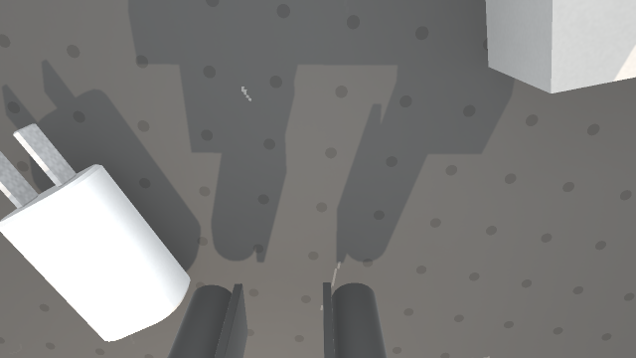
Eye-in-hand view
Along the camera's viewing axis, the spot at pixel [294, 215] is 11.6 centimetres out.
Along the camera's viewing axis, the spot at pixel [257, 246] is 12.0 centimetres out.
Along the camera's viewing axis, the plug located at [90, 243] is 9.8 centimetres out.
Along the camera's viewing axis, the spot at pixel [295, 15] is 9.5 centimetres out.
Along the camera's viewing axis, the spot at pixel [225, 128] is 10.6 centimetres out.
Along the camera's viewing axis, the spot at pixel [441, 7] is 9.4 centimetres out.
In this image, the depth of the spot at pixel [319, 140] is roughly 10.7 centimetres.
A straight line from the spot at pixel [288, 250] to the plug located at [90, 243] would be 5.1 centimetres long.
